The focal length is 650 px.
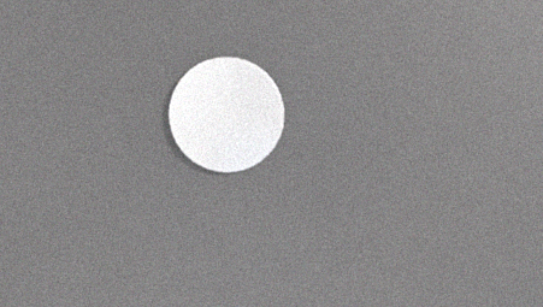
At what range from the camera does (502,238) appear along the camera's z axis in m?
0.14

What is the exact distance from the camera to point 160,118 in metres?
0.13

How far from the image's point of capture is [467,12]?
0.13m

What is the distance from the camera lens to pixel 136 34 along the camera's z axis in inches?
5.06

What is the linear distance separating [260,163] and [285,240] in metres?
0.02

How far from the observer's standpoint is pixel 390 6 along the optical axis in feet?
0.42

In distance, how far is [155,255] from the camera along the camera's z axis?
138 millimetres

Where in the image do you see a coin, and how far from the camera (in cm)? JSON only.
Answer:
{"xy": [226, 114], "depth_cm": 13.0}

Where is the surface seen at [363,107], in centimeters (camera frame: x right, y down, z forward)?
(1.8, -0.9, 13.2)

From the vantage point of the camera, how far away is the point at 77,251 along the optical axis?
0.14 meters

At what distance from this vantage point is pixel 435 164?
134mm

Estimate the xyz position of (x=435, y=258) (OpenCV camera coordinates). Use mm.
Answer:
(34, 22, 139)
